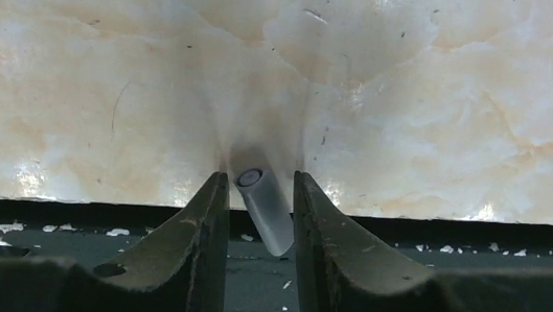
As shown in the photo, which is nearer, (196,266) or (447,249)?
(196,266)

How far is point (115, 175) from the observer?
0.149 metres

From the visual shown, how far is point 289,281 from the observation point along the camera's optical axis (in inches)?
7.05

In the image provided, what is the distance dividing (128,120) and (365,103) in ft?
0.241

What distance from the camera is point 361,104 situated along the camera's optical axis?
140 millimetres

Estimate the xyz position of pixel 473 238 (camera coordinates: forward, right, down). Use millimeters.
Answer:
(176, 75, 31)

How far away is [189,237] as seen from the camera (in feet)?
0.299

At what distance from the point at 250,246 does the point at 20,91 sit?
0.303ft

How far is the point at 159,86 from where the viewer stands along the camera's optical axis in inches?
5.19

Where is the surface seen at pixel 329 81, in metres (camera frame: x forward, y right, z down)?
(0.135, 0.016, -0.022)

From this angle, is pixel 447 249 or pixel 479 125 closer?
pixel 479 125

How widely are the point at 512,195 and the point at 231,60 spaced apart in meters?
0.112

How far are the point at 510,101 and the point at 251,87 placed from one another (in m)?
0.082

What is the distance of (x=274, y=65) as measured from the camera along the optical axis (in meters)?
0.131

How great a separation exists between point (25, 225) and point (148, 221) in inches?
1.68

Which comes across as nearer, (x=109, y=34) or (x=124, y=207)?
(x=109, y=34)

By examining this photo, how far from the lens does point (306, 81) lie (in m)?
0.135

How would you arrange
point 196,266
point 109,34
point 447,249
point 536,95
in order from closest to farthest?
1. point 196,266
2. point 109,34
3. point 536,95
4. point 447,249

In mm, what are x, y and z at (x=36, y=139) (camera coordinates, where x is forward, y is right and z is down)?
(139, -76, -5)

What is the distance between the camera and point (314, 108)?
5.50 inches

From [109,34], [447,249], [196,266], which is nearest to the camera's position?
[196,266]

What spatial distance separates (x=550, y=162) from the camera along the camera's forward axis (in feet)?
0.518
